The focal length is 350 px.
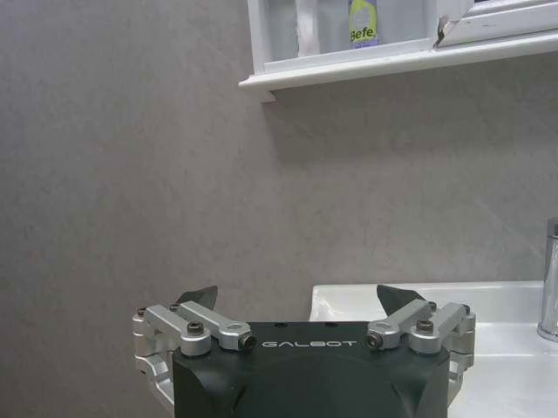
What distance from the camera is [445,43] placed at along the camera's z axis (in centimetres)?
48.5

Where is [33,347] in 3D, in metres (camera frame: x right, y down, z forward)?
(-0.644, 0.354, 0.887)

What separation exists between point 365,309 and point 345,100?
388 mm

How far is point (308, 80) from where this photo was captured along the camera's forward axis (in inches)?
21.17

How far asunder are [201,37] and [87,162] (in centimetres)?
37.7

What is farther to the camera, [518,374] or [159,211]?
[159,211]

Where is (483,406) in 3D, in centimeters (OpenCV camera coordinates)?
(30.5, 29.1, 50.9)

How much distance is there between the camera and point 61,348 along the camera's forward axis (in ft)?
2.847

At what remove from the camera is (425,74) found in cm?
59.8

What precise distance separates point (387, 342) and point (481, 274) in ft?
1.981

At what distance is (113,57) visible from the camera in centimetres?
71.9

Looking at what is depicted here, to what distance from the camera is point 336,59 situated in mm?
528

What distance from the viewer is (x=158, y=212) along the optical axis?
2.457 ft

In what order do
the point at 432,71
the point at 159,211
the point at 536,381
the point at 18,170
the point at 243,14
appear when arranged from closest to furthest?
the point at 536,381 < the point at 432,71 < the point at 243,14 < the point at 159,211 < the point at 18,170

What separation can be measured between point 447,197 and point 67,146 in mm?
812

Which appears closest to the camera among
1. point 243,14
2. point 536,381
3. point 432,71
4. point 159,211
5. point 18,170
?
point 536,381

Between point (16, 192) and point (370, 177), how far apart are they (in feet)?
2.728

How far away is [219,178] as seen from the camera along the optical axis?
27.82 inches

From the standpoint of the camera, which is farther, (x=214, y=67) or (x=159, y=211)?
(x=159, y=211)

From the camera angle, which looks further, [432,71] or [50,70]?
[50,70]

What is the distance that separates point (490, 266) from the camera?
2.029 ft

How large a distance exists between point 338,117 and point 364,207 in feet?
0.581

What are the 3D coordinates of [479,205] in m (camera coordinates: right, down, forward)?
(0.356, -0.012, 0.608)
